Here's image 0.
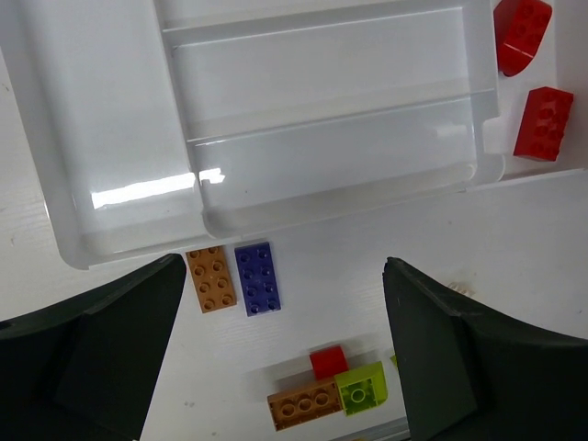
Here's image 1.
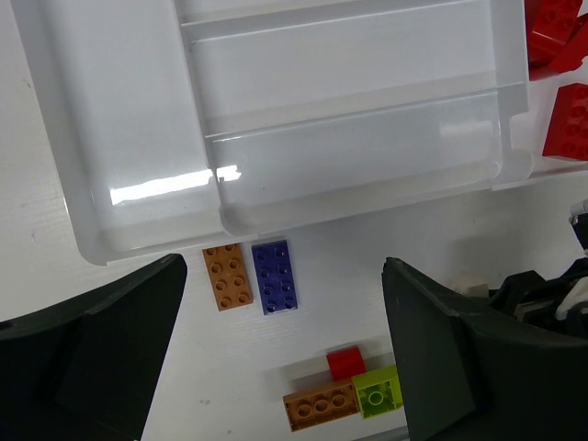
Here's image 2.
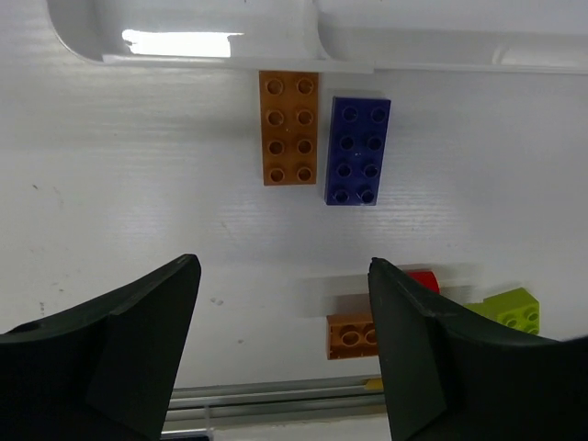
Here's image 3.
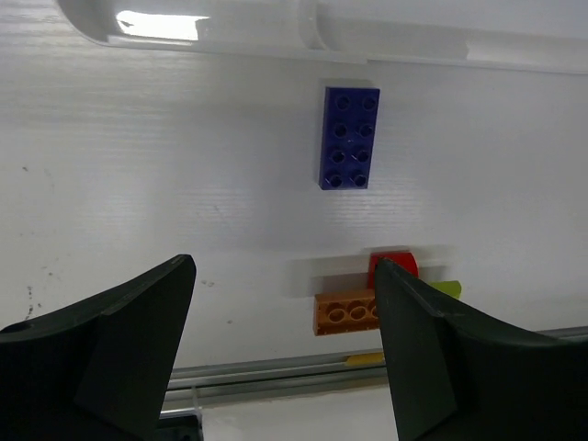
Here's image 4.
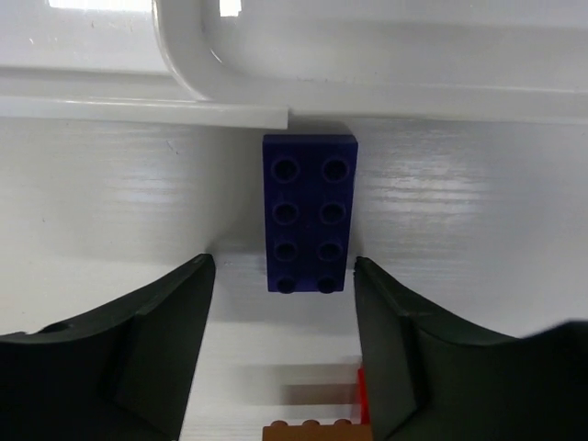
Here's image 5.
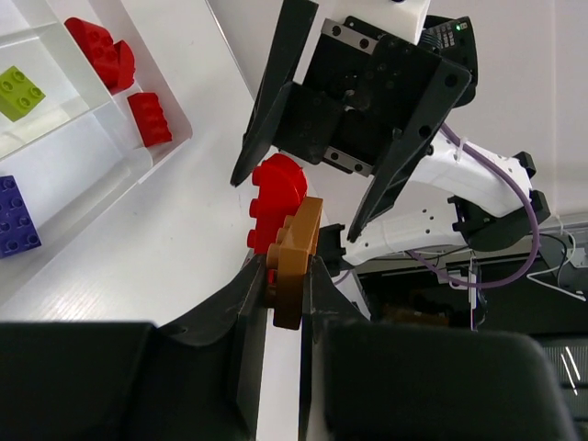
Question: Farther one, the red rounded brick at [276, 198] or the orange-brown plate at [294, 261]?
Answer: The red rounded brick lies farther out.

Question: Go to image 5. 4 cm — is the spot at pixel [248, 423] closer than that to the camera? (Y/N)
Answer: N

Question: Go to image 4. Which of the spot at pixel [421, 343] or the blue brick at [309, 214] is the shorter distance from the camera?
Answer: That would be the spot at pixel [421, 343].

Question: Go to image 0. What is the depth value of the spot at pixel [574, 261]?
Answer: I'd say 38 cm.

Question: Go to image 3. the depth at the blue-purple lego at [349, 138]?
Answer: Around 22 cm.

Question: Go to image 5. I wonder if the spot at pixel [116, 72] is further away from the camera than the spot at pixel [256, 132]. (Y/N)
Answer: Y

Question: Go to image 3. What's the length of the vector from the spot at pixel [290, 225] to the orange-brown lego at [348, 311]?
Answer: Close to 8 cm.

